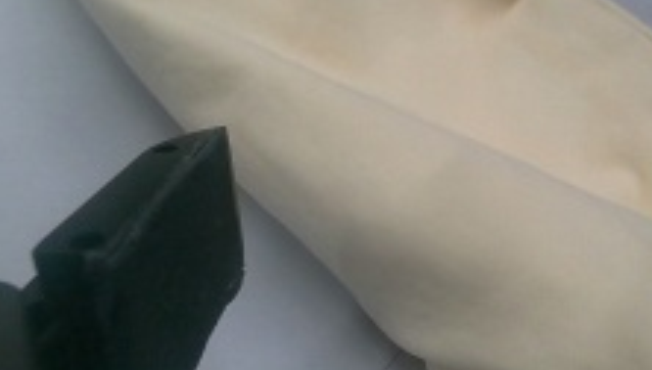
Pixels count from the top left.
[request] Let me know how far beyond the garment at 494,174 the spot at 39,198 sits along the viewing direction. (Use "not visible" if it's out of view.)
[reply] 32 mm
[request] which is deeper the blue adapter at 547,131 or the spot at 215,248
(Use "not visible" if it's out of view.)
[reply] not visible
